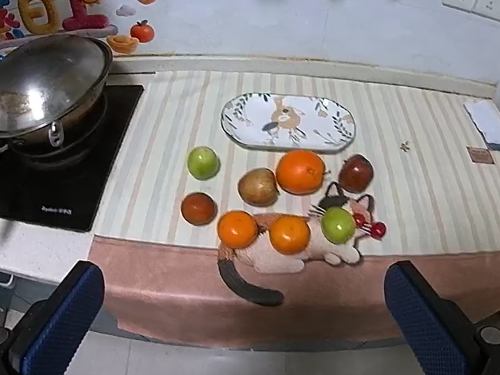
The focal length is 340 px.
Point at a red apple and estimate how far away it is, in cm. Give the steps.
Location: (355, 173)
Edge pixels: (347, 191), (365, 158)
Span in the image = sqrt((365 - 347)^2 + (191 - 158)^2) = 38 px
Actual span ≈ 6.9 cm
Depth = focal length * actual span / span in the image = 340 * 6.9 / 38 = 61.7 cm
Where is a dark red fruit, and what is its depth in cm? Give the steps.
Location: (198, 207)
Edge pixels: (185, 196), (211, 222)
Span in the image = sqrt((211 - 185)^2 + (222 - 196)^2) = 37 px
Actual span ≈ 6.0 cm
Depth = focal length * actual span / span in the image = 340 * 6.0 / 37 = 55.1 cm
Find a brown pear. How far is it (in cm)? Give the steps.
Location: (257, 187)
Edge pixels: (237, 188), (278, 188)
Span in the image = 278 - 237 = 41 px
Actual span ≈ 6.9 cm
Depth = focal length * actual span / span in the image = 340 * 6.9 / 41 = 57.2 cm
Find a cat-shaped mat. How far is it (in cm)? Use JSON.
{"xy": [296, 259], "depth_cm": 53.2}
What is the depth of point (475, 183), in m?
0.629
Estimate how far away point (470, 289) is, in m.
0.480
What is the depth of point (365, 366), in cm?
106.7
